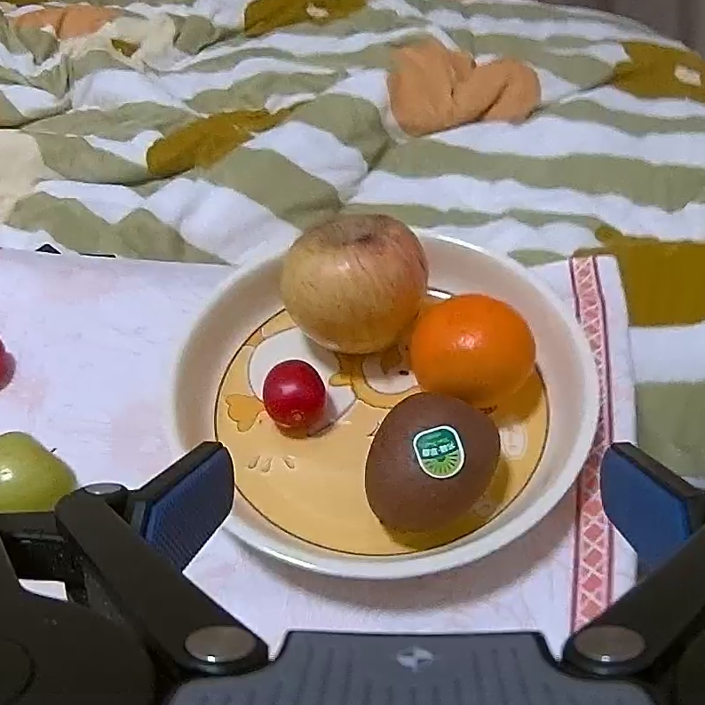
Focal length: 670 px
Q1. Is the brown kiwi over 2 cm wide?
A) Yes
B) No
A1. A)

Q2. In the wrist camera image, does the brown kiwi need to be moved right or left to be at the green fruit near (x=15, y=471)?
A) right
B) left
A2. B)

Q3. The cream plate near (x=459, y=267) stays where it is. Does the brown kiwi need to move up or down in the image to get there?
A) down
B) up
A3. B)

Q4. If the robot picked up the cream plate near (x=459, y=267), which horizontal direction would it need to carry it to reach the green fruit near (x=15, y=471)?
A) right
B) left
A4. B)

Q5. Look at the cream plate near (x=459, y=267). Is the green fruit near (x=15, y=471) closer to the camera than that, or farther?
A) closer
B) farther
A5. A)

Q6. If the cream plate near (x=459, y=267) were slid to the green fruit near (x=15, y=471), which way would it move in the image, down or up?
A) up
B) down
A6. B)

